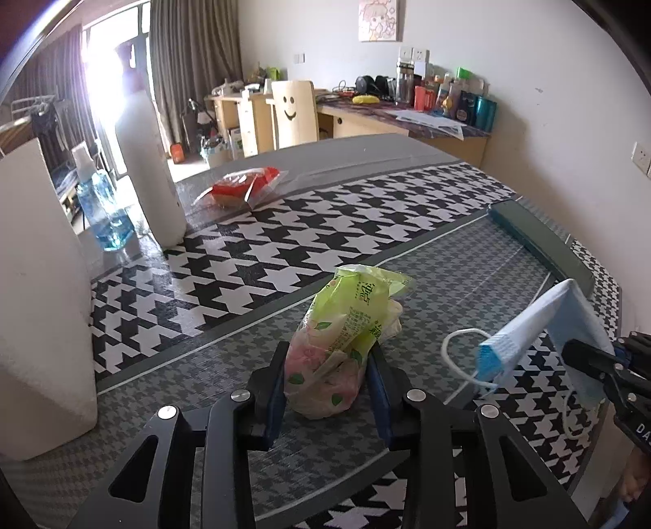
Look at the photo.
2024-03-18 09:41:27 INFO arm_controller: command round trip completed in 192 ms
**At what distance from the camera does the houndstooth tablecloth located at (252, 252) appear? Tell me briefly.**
0.193 m or so.

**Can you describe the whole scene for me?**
A black gripper reaches over a table with a black, white and grey patterned cover, with a green and pink plastic packet near its jaws. Around it are a face mask, a red packet, a dark green case and some bottles. Behind the table there is a cluttered wooden desk, a chair with a smiley face cut into its back, and a bright window with curtains.

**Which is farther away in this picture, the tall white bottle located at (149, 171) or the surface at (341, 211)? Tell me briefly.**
I'd go with the surface at (341, 211).

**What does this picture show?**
It shows a black gripper above a patterned tabletop holding packets, bottles and a face mask, with a desk and a window in the room behind.

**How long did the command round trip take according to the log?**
The command round trip took 192 ms.

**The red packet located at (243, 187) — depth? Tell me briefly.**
Looks like 0.226 m.

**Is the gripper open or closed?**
It is open.

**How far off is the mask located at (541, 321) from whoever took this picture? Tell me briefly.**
0.093 m.

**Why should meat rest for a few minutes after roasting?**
Resting helps the meat keep more of its juices when it is cut.

